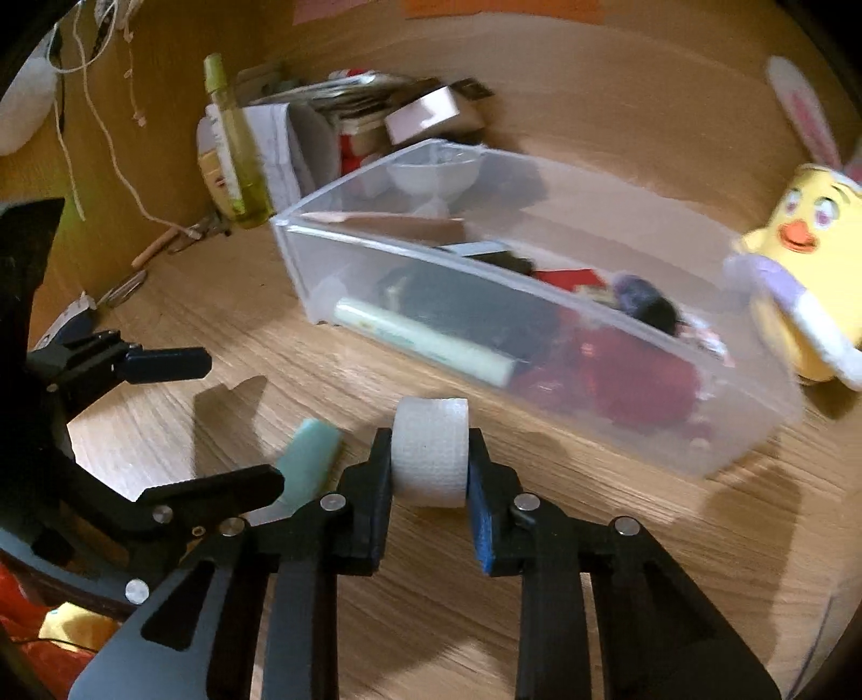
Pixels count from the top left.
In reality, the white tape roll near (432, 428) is 2.4cm wide.
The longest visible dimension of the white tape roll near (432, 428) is 3.7cm.
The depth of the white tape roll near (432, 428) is 10.5cm.
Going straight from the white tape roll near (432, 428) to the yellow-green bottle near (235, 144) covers 35.1cm.
